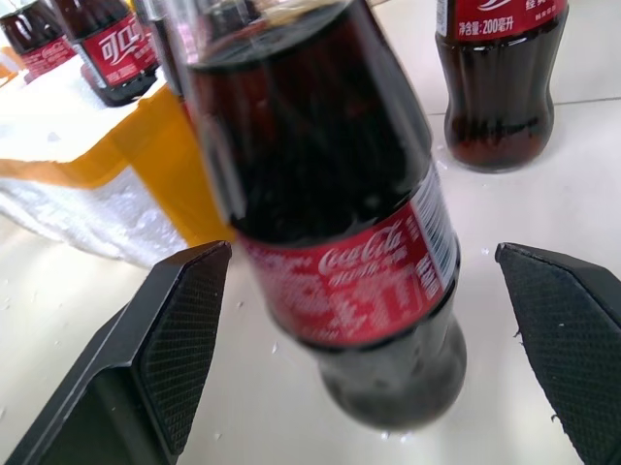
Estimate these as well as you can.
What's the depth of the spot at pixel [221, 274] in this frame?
Approximately 9.2 centimetres
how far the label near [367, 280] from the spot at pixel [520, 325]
Approximately 4.2 centimetres
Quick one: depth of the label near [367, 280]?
Approximately 8.4 centimetres
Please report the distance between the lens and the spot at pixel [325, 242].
Approximately 7.8 centimetres
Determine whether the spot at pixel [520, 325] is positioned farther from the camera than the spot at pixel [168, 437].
Yes
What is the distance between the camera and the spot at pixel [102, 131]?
Approximately 16.6 centimetres
